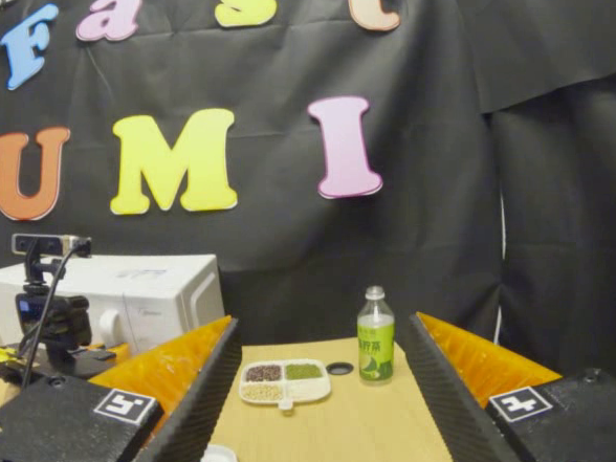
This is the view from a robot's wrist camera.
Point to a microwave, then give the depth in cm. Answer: (140, 292), 42.3 centimetres
